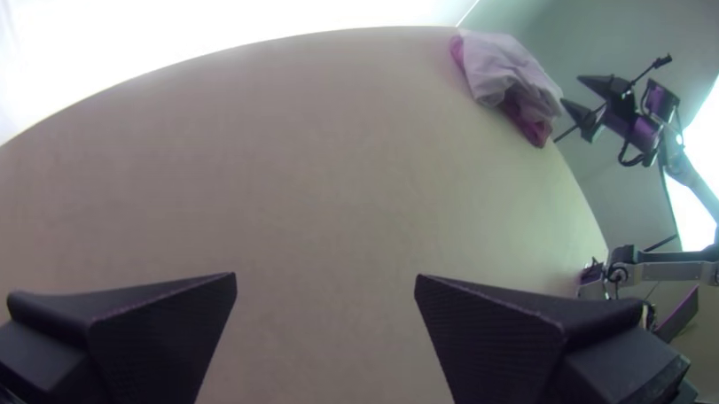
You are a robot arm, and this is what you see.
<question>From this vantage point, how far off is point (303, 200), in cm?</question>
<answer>30.5</answer>
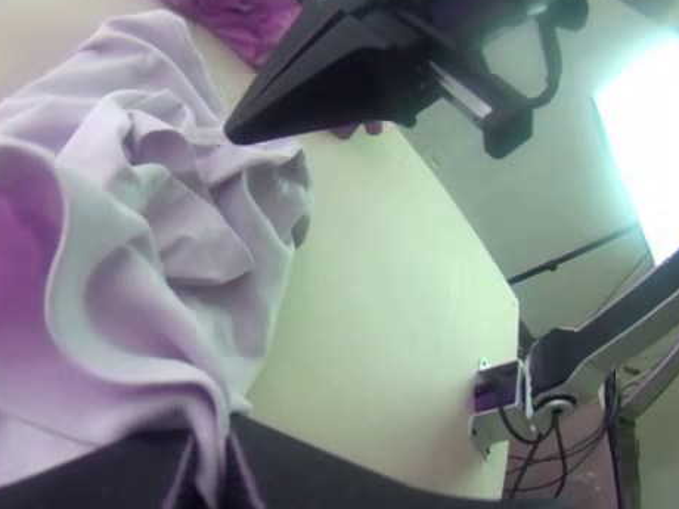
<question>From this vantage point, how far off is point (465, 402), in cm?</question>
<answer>52.7</answer>
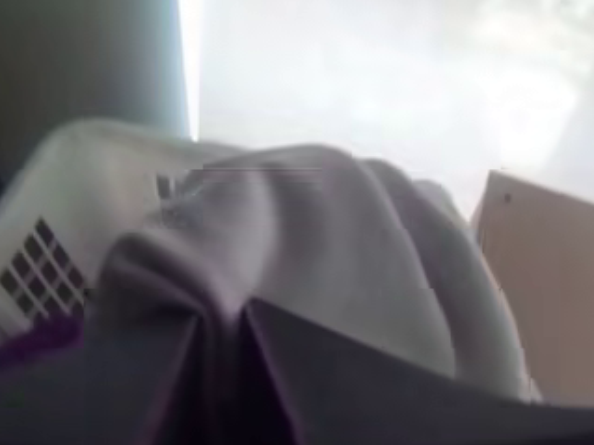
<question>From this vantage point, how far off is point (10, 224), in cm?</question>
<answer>54.7</answer>
